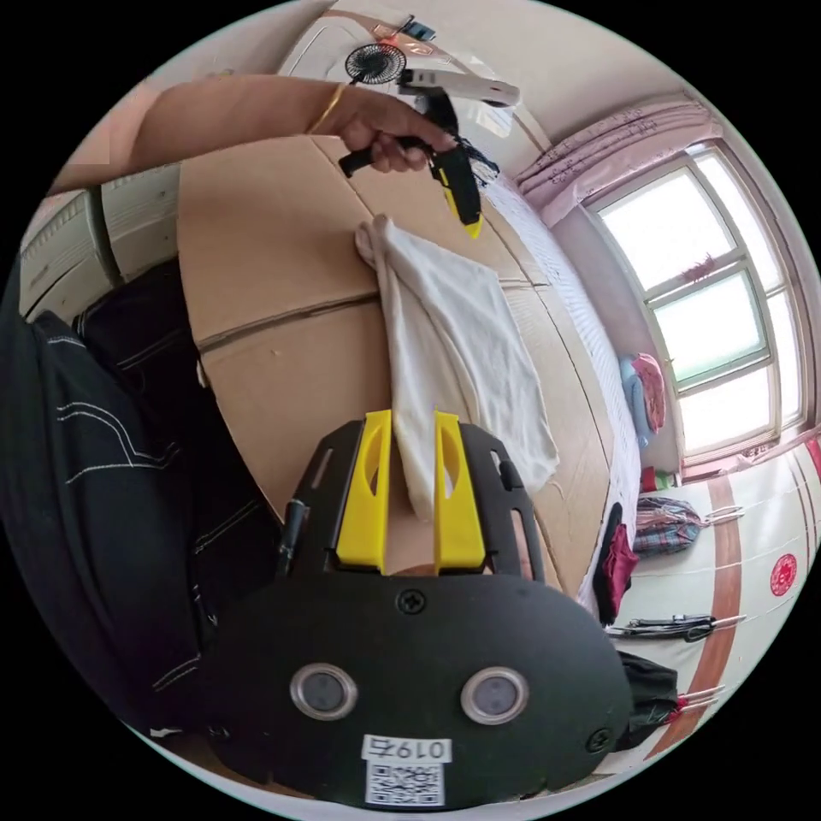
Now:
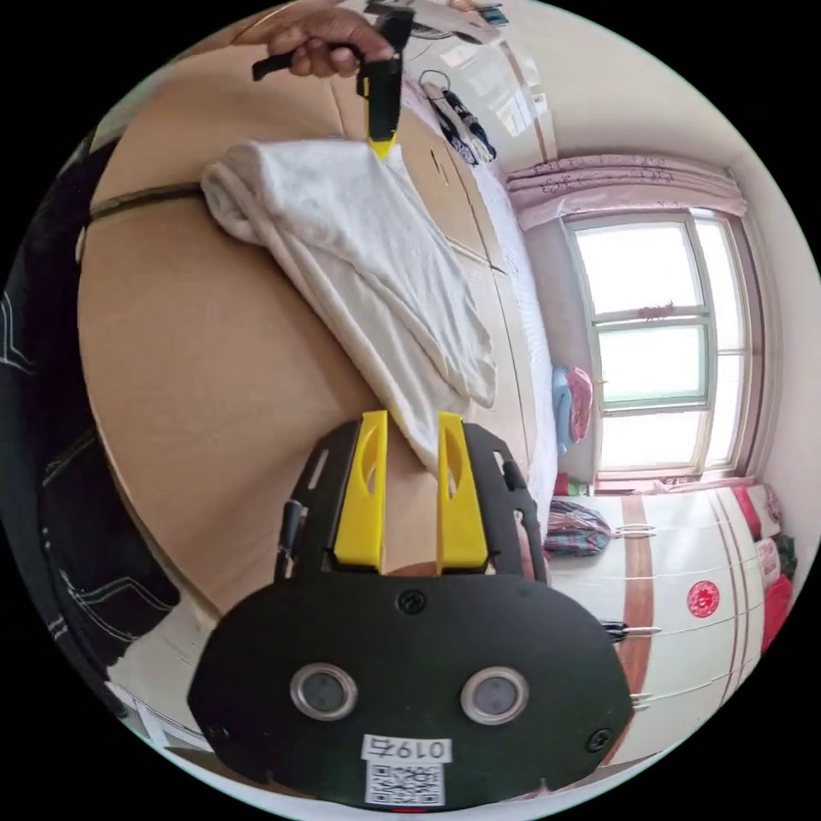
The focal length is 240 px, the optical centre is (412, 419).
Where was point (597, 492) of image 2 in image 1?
[684, 480]
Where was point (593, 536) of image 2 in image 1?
[683, 529]
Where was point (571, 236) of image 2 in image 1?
[596, 218]
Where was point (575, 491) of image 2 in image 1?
[663, 484]
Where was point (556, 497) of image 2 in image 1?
[644, 494]
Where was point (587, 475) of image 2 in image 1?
[672, 465]
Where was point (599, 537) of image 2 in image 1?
[689, 529]
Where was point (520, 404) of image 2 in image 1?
[590, 410]
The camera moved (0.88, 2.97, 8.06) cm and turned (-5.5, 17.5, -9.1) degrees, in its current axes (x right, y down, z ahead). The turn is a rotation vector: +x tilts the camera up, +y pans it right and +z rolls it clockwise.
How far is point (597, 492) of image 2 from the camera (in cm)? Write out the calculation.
Match in image 1: (684, 480)
Lens distortion: too large to triangulate
Depth by eye: about 312.6 cm
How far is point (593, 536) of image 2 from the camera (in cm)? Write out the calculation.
Match in image 1: (683, 529)
Lens distortion: too large to triangulate
Depth by eye: about 207.0 cm
